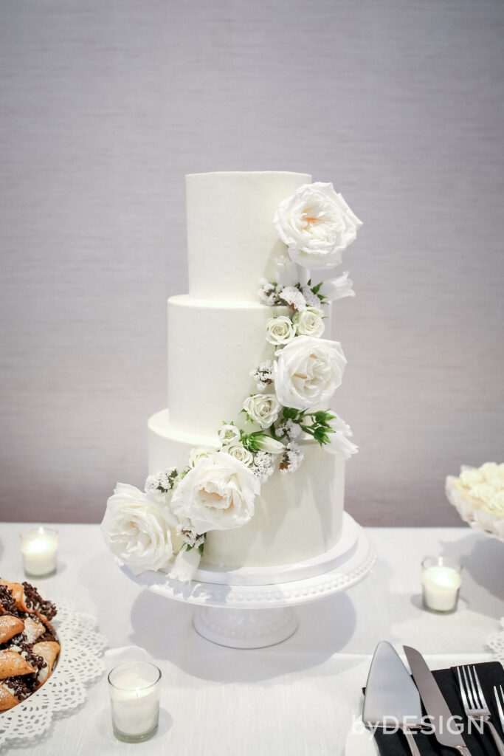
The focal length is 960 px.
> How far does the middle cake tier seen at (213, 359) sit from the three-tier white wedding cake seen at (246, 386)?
2.0 in.
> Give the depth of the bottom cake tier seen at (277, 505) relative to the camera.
45.0 in.
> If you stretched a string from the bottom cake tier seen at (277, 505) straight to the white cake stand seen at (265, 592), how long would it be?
4.1 in.
